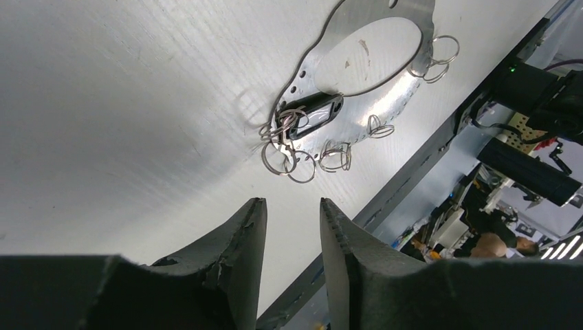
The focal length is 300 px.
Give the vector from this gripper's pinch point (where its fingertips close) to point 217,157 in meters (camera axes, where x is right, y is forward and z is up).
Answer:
(-0.042, 0.017, 0.024)

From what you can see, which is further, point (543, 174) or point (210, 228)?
point (543, 174)

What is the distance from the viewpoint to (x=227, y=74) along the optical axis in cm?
13.9

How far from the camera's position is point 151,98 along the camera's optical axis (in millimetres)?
122

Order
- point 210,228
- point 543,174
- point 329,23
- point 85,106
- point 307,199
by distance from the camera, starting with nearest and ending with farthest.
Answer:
1. point 85,106
2. point 329,23
3. point 210,228
4. point 307,199
5. point 543,174

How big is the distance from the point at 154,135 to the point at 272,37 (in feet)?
0.236

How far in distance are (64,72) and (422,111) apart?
1.040ft

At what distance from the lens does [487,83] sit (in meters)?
0.425

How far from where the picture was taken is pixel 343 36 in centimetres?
17.5

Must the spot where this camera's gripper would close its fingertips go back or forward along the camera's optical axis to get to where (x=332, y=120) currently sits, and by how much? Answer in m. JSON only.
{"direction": "forward", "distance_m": 0.066}

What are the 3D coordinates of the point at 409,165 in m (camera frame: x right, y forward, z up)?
(0.158, 0.415, 0.004)

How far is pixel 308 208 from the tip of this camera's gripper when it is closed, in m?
0.135

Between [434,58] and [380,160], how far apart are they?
11.5 cm

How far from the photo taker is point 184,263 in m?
0.069

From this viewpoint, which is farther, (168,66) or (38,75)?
(168,66)

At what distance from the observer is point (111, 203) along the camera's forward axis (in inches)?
5.46

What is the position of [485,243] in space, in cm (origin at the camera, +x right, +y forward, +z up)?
(66.6, 103.9, -26.6)

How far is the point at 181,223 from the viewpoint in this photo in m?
0.180

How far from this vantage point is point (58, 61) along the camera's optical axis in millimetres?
95

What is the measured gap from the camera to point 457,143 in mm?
540

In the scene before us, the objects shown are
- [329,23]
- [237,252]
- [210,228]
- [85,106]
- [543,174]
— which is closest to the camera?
[237,252]

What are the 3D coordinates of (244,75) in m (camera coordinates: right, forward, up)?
(-0.025, 0.146, 0.045)

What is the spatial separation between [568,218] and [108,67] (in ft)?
18.089

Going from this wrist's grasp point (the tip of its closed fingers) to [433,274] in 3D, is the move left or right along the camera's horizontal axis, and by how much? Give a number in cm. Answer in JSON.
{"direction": "right", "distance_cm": 1.9}

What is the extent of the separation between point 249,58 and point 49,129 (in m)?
0.085

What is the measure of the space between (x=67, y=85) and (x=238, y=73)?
6.8cm
